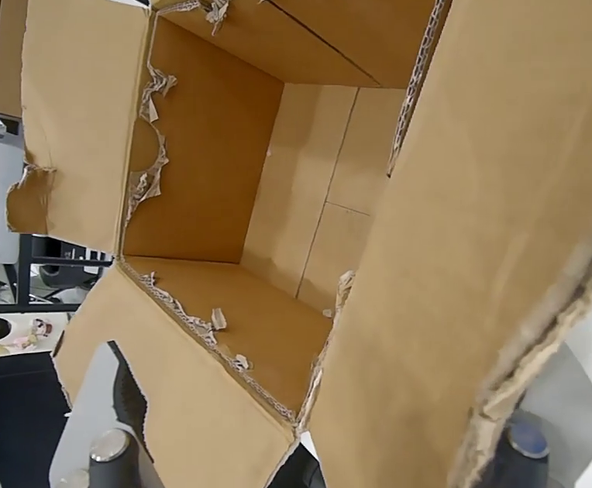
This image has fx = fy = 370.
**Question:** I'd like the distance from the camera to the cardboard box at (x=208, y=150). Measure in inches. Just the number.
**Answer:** 17.0

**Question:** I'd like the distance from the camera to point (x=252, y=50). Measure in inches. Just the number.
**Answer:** 15.2

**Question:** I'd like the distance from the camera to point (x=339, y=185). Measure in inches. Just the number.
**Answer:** 15.8

